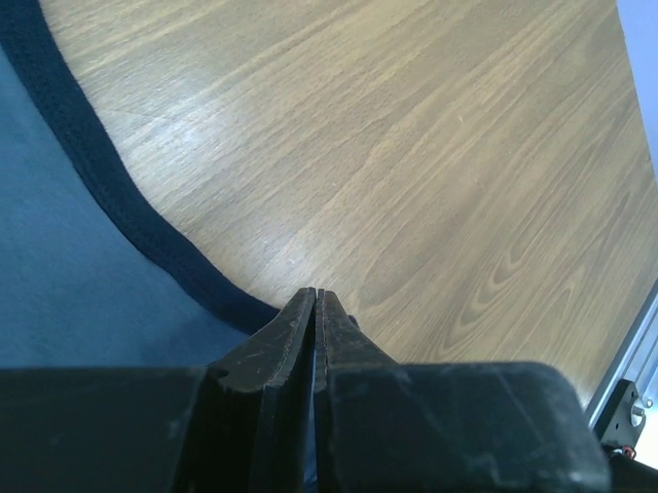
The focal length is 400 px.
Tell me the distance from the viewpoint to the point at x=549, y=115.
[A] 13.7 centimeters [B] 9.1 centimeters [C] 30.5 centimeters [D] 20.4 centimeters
C
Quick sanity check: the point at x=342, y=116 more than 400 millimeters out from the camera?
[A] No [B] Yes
A
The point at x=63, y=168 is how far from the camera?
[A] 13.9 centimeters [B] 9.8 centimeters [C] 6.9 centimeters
A
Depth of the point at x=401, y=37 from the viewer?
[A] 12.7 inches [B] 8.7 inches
B
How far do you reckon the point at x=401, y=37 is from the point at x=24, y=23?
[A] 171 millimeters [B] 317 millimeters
A
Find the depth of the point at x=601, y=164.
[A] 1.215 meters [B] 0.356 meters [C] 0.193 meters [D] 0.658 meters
B
